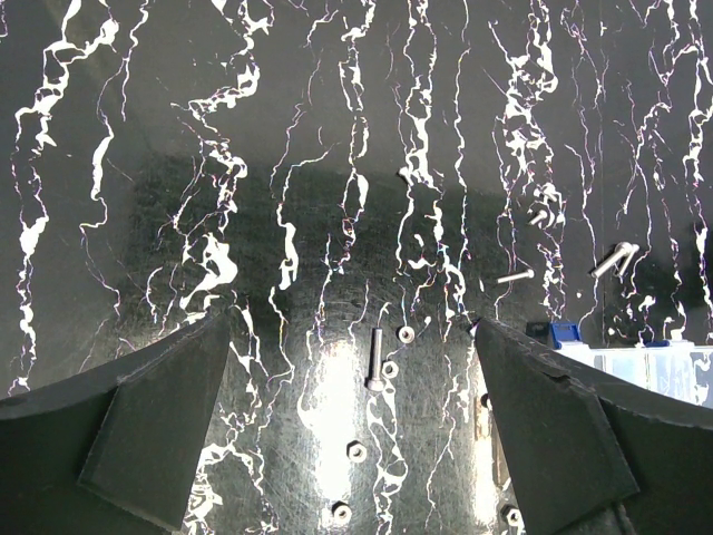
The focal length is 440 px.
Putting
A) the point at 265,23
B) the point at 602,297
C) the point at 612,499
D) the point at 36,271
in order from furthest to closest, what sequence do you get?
the point at 602,297, the point at 265,23, the point at 36,271, the point at 612,499

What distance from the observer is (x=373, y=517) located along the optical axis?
33.6 centimetres

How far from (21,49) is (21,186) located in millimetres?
100

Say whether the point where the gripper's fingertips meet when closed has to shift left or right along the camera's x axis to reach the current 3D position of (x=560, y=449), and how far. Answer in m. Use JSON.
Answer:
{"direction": "right", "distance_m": 0.046}

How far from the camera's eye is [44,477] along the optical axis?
0.06m

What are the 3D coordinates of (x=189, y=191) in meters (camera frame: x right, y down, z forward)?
(-0.127, -0.061, 0.327)

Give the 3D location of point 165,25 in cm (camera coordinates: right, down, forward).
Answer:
(-15.0, -19.2, 33.5)

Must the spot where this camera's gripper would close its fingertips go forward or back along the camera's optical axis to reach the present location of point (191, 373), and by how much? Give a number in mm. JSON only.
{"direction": "back", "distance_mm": 33}

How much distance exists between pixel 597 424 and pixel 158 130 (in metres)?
0.34

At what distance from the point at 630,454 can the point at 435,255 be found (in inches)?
12.12

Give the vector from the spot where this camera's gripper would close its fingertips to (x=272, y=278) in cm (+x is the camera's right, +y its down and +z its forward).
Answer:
(-6.4, -1.4, 18.6)

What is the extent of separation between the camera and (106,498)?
7.8 cm

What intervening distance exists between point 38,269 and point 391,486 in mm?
304

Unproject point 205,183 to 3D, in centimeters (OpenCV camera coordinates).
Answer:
(-11.6, -6.7, 33.0)

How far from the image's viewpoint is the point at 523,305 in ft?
1.27

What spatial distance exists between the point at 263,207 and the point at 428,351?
0.582ft

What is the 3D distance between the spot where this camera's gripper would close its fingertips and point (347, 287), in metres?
0.20

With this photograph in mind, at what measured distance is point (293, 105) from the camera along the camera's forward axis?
0.35 meters

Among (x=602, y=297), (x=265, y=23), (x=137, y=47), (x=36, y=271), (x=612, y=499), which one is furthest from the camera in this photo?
(x=602, y=297)

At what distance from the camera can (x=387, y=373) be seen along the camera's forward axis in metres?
0.35

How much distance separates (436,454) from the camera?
35.4 centimetres

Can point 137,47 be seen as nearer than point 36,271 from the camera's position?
No

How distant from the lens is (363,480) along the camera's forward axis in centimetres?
33.7

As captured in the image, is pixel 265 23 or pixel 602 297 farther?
pixel 602 297

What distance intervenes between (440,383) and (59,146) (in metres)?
0.34

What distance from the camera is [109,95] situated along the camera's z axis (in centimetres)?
31.9

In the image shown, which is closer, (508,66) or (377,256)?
(377,256)
